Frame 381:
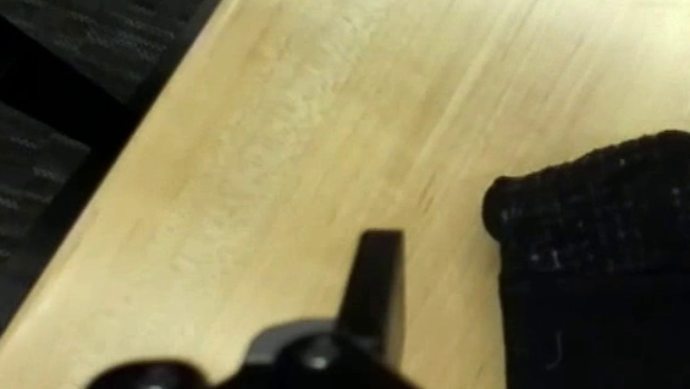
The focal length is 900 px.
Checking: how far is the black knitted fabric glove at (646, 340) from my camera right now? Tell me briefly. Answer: Looks like 24.3 cm.
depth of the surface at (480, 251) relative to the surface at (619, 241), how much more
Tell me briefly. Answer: Looks like 4.0 cm.
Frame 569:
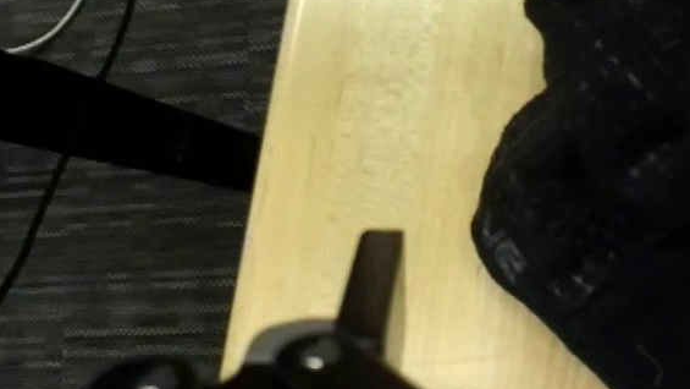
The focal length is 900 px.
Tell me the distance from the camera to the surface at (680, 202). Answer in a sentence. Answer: It's 19.6 cm away.
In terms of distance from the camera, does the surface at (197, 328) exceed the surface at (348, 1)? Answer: yes
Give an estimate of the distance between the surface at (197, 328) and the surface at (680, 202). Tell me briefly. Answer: About 122.5 cm apart.
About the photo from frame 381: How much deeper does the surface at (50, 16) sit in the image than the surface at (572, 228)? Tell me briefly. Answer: 110.2 cm more distance.
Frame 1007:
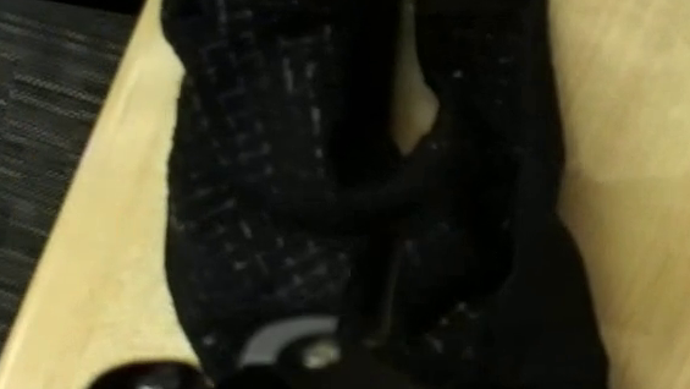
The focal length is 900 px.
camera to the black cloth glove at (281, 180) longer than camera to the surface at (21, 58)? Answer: no
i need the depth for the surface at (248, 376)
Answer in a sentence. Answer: The surface at (248, 376) sits about 12.1 cm away.
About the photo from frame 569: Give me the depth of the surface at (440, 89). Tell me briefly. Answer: Close to 26.7 cm.
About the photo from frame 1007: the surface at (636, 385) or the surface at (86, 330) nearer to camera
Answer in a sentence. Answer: The surface at (636, 385) is nearer the lens.
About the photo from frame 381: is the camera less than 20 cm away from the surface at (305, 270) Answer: no
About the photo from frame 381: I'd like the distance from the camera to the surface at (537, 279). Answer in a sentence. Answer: It's 26.0 cm away.
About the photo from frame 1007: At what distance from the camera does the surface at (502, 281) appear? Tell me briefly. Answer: Roughly 19.8 cm.
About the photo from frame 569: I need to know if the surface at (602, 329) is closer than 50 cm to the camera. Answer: yes
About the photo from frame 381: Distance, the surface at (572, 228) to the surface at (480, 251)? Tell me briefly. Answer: Close to 4.3 cm.
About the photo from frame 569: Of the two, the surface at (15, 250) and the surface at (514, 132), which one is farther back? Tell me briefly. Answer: The surface at (15, 250).
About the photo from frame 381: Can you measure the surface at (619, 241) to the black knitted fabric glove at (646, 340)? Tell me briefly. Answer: 2.9 cm or so.
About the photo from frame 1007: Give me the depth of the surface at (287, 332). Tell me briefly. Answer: Somewhere near 20.3 cm.
